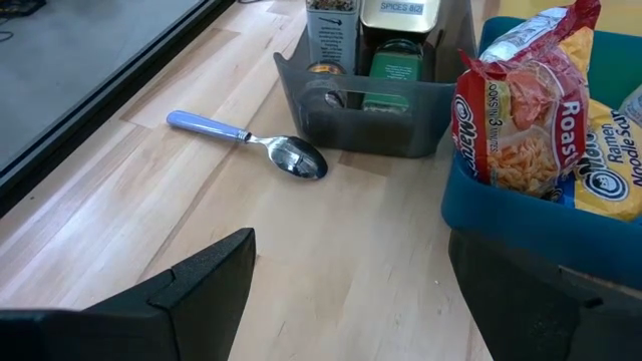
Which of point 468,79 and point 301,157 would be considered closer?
point 468,79

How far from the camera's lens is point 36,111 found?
163.9 centimetres

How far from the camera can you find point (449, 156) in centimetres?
27.1

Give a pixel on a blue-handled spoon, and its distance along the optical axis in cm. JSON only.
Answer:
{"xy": [298, 157], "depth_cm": 26.1}

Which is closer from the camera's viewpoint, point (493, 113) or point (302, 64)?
point (493, 113)

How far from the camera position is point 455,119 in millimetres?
176

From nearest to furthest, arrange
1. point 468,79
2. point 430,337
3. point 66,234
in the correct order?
1. point 468,79
2. point 430,337
3. point 66,234

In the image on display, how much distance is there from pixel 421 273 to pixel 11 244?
0.983ft

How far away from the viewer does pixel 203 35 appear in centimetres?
39.4

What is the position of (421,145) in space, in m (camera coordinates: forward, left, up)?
(0.257, -0.077, 0.030)

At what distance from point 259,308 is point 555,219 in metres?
0.18

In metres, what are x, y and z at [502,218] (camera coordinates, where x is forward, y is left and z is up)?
(0.194, -0.107, -0.021)

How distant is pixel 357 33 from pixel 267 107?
0.11m

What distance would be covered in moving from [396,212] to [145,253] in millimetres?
185

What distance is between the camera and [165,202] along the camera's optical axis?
257mm

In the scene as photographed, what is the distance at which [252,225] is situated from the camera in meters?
0.24

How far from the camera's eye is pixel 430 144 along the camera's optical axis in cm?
25.8

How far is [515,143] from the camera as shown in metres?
0.17
